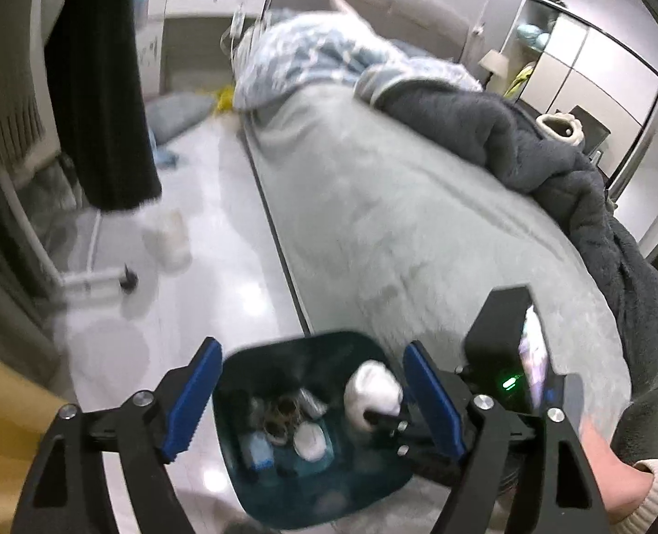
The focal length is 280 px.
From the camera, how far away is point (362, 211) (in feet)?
1.28

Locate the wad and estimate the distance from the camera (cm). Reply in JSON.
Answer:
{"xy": [373, 391], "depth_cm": 22.9}

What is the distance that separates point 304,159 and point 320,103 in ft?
0.43

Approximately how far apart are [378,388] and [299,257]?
1.237 ft

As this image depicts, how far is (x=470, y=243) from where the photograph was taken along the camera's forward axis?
0.30m

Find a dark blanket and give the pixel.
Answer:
(544, 156)

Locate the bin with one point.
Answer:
[360, 483]

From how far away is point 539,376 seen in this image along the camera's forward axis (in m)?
0.12

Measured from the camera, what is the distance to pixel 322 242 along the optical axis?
0.48 meters

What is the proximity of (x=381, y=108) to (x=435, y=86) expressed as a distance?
0.12 meters

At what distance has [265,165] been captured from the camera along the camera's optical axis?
2.555 ft

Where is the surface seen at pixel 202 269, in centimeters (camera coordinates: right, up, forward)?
(-32.3, -0.6, 67.7)

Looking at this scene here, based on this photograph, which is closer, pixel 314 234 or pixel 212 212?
pixel 314 234

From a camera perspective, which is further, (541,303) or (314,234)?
(314,234)

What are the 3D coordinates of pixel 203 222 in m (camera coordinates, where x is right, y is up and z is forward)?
(-0.368, 0.132, 0.769)

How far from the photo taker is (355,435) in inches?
18.86

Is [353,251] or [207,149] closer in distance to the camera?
[353,251]

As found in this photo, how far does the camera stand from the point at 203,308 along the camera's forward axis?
0.61 m

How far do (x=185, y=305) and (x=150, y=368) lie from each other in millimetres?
176

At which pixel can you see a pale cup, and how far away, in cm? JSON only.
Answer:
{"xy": [170, 244], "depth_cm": 69.1}

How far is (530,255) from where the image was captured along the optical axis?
32.2 centimetres
